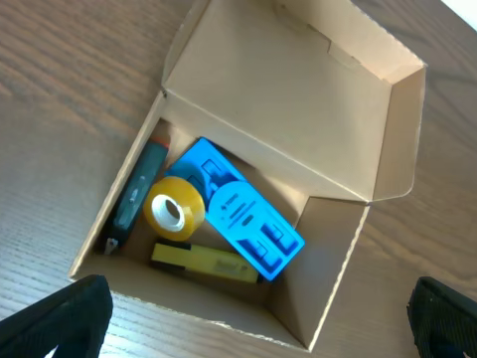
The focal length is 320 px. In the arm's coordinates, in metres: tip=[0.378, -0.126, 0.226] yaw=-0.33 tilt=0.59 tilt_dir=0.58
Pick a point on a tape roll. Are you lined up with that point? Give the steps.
Tape roll: pixel (174, 204)
Going straight down, the gripper lands at: (168, 216)
Gap right in the picture ≈ 0.005 m
Gap up in the picture ≈ 0.011 m
Picture right, in the arm's axes = (cos(yaw), sin(yaw)) = (cos(-0.33), sin(-0.33)) = (0.946, -0.324)
Picture up, in the arm's axes = (-sin(yaw), cos(yaw)) = (0.324, 0.946)
Move = gap right * picture right + gap up * picture up = 0.005 * (0.946, -0.324) + 0.011 * (0.324, 0.946) = (0.008, 0.009) m
New position = tip + move = (0.378, -0.126) + (0.008, 0.009) = (0.386, -0.117) m
Length of the move = sqrt(0.008^2 + 0.009^2) = 0.012 m
Lined up (within 0.02 m)? 0.012 < 0.02, so yes
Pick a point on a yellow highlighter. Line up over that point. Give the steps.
Yellow highlighter: pixel (179, 257)
Going straight down, the gripper lands at: (168, 216)
Gap right in the picture ≈ 0.012 m
Gap up in the picture ≈ -0.040 m
Picture right, in the arm's axes = (cos(yaw), sin(yaw)) = (cos(-0.33), sin(-0.33)) = (0.946, -0.324)
Picture up, in the arm's axes = (-sin(yaw), cos(yaw)) = (0.324, 0.946)
Move = gap right * picture right + gap up * picture up = 0.012 * (0.946, -0.324) + (-0.040) * (0.324, 0.946) = (-0.002, -0.042) m
New position = tip + move = (0.378, -0.126) + (-0.002, -0.042) = (0.376, -0.168) m
Length of the move = sqrt((-0.002)^2 + (-0.042)^2) = 0.042 m
Lined up already (within 0.02 m)? 0.042 >= 0.02, so no
